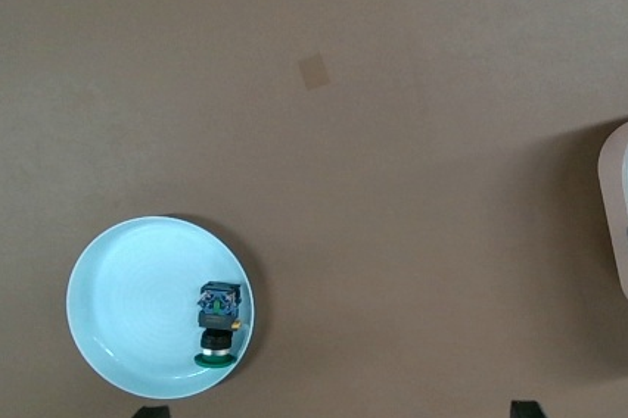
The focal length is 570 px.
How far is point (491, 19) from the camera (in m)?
0.54
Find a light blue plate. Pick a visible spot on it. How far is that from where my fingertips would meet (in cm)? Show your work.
Where the fingertips would meet: at (344, 413), depth ~ 16.4 cm
Light blue plate: at (134, 283), depth ~ 57.1 cm
Ahead = object depth - fingertip depth = 57.1 - 16.4 = 40.7 cm
Right of the fingertips ~ -23.6 cm
Down from the fingertips ~ 2.4 cm
Distance = sqrt(ahead**2 + right**2 + down**2) = sqrt(40.7**2 + (-23.6)**2 + 2.4**2) = 47.1 cm
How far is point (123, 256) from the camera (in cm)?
56.7
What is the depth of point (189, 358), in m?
0.58
